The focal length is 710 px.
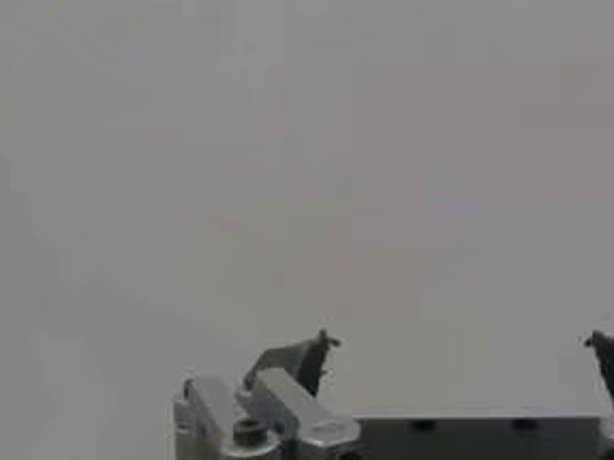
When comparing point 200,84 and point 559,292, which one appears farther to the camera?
point 200,84

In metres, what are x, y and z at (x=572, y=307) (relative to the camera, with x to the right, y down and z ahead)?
(0.256, 0.075, 0.654)

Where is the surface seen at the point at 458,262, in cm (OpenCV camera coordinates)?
(15.0, 3.2, 68.1)

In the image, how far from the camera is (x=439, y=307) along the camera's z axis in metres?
0.688

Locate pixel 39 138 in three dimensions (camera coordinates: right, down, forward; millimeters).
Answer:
(-274, -98, 785)

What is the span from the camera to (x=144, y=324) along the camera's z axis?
76.7 centimetres

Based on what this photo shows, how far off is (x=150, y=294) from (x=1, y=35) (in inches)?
12.46

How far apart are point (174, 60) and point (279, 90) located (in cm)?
11.5

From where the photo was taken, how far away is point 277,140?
0.723 m

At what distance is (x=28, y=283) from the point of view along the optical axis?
2.613 ft

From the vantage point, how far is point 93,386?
0.785m

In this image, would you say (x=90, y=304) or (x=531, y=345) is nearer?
(x=531, y=345)

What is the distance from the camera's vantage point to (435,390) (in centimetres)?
69.3

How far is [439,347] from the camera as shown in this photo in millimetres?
691

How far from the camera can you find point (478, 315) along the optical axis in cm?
67.9

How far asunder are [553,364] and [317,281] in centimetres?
24.6

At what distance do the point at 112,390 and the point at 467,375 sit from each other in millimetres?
367

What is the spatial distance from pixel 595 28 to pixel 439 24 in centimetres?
15.2

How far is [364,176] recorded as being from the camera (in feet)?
2.302

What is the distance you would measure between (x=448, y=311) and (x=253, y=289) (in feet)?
0.650

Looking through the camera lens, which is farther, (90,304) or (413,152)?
(90,304)
